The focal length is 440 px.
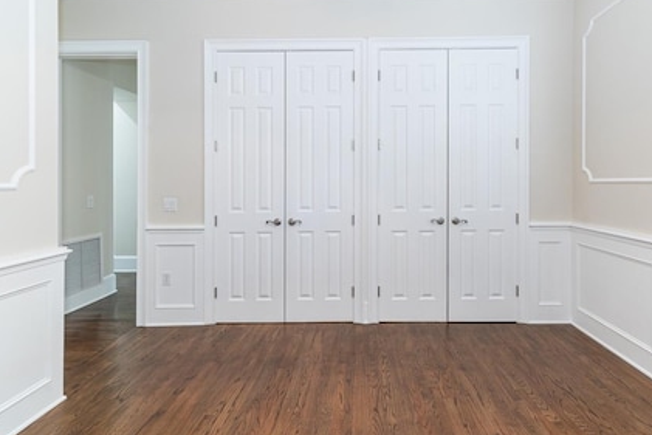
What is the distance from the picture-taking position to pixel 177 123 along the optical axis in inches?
160

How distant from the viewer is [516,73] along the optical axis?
3.64 m

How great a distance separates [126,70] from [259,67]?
9.16 feet

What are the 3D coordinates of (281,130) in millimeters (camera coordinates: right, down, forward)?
(-364, -758, 3948)

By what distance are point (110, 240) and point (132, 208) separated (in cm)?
186

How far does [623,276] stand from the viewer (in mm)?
2817

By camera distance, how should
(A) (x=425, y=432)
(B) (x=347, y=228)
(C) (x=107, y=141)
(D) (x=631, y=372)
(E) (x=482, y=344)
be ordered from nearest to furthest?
(A) (x=425, y=432)
(D) (x=631, y=372)
(E) (x=482, y=344)
(B) (x=347, y=228)
(C) (x=107, y=141)

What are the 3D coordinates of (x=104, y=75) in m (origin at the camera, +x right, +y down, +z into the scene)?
(-2.31, -1.52, 5.11)

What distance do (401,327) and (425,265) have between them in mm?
568

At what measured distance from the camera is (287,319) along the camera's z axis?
3.99 meters

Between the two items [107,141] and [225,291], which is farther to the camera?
[107,141]

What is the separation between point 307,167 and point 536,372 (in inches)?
95.2

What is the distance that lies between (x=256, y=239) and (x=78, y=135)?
2.22m

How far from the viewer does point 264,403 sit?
253 centimetres

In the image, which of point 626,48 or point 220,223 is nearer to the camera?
point 626,48

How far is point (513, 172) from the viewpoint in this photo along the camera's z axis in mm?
3677

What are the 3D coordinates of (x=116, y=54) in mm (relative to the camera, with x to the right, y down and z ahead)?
(-1771, -1415, 4133)

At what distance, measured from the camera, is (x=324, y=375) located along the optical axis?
9.35 feet

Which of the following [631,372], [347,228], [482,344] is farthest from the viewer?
[347,228]

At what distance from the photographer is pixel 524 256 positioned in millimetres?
3684

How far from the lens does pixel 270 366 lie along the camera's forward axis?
306cm

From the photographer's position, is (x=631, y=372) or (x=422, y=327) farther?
(x=422, y=327)

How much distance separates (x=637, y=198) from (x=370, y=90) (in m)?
2.24
